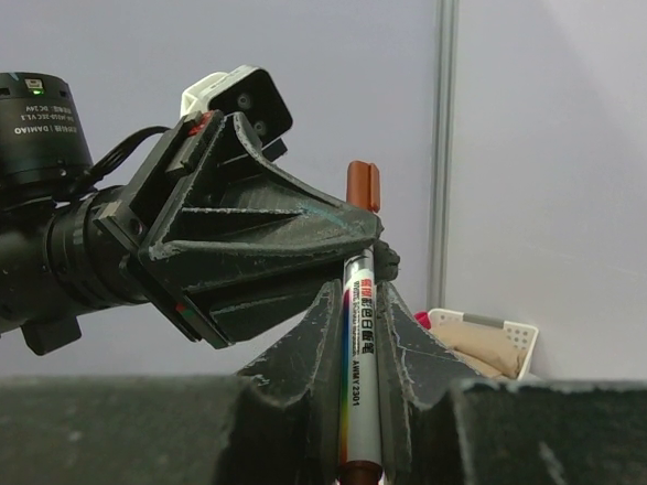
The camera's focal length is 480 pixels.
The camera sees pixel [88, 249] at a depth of 0.224 meters.
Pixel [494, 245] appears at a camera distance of 0.895 meters.
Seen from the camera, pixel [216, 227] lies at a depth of 0.189 meters.
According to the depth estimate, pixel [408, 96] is 0.903 meters from the camera.
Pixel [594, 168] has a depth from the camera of 0.704 meters.
